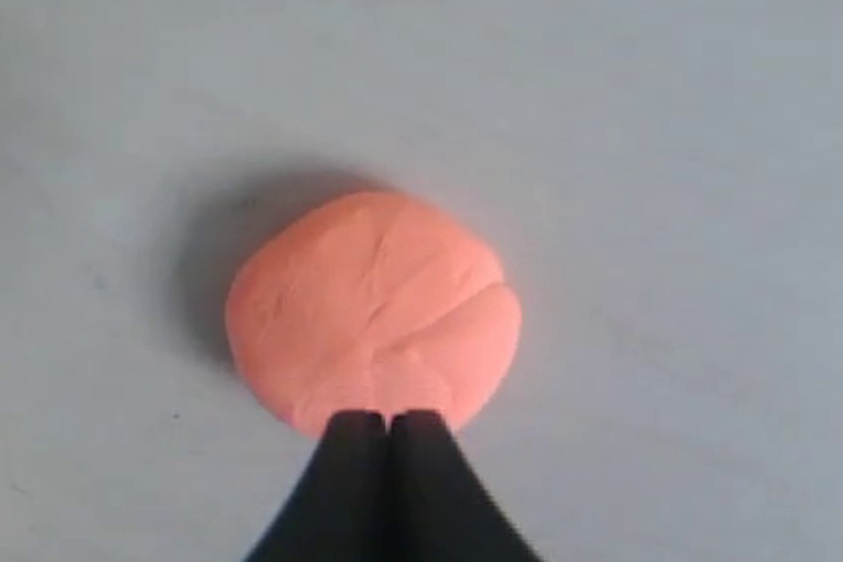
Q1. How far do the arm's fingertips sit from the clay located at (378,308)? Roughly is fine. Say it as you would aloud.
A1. Fifty-three millimetres.

